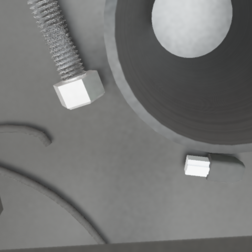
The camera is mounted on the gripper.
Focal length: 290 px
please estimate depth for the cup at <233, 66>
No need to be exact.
Looks like 0.14 metres.

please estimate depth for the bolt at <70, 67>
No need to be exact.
Looks like 0.17 metres.

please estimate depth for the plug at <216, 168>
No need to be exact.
Looks like 0.19 metres.

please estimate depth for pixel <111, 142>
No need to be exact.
Looks like 0.21 metres.

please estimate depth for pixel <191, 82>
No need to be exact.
Looks like 0.14 metres.

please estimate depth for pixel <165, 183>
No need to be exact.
Looks like 0.22 metres.

